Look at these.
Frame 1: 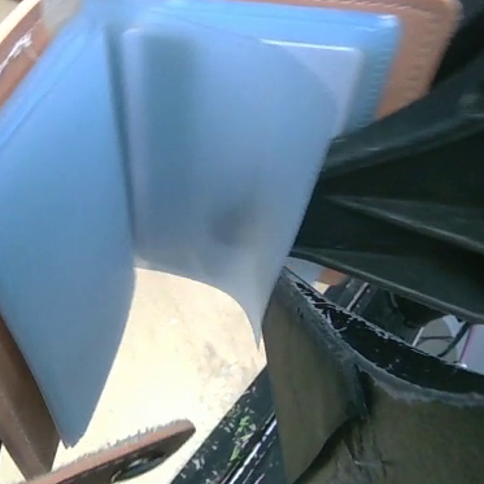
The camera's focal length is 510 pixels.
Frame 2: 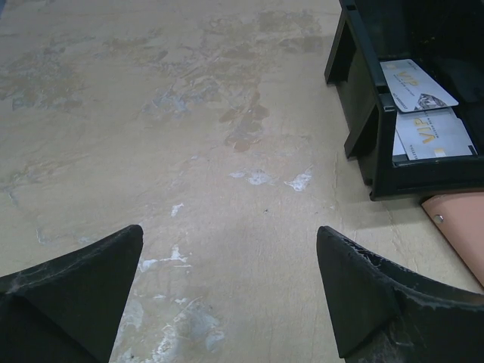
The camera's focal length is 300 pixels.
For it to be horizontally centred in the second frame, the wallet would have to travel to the left.
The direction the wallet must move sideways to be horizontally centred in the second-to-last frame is right.
